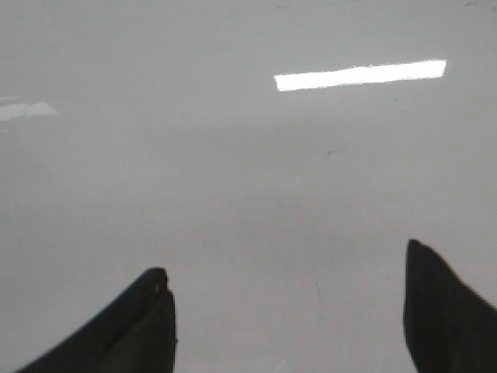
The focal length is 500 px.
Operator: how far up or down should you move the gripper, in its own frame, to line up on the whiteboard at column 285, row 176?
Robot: down: 6.1 centimeters
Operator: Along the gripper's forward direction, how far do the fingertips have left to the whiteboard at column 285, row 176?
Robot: 22.8 centimeters
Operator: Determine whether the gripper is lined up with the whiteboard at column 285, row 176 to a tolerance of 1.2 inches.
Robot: nope
